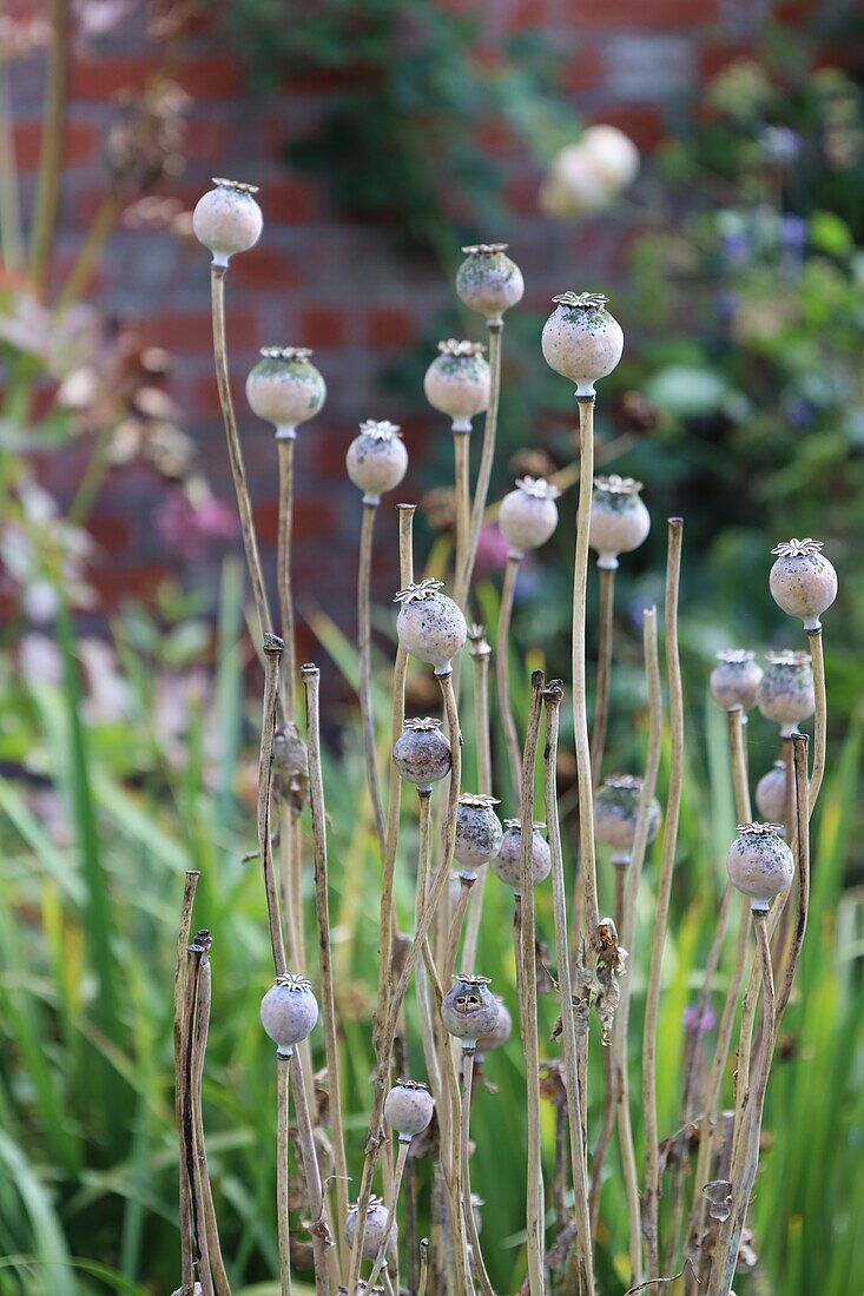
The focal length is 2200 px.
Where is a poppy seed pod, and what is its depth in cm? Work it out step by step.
Location: (582, 339)
Endpoints: (576, 293), (588, 396)
Size in the image = sqrt((588 - 576)^2 + (396 - 293)^2) = 104 px
Physical size: about 4.9 cm
Depth = focal length * physical size / size in the image = 2200 * 4.9 / 104 = 103.7 cm
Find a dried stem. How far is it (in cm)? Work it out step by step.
Location: (663, 911)
Endpoints: (653, 1274), (679, 517)
Size in the image = sqrt((679 - 653)^2 + (1274 - 517)^2) = 757 px
Physical size: about 39.1 cm
Depth = focal length * physical size / size in the image = 2200 * 39.1 / 757 = 113.6 cm
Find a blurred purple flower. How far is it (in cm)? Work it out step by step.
Location: (193, 522)
Endpoints: (156, 520), (236, 526)
Size in the image = sqrt((236 - 156)^2 + (526 - 520)^2) = 80 px
Physical size: about 7.4 cm
Depth = focal length * physical size / size in the image = 2200 * 7.4 / 80 = 203.5 cm
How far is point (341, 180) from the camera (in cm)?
243.4
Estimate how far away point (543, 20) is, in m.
2.465
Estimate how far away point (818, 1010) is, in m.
1.422
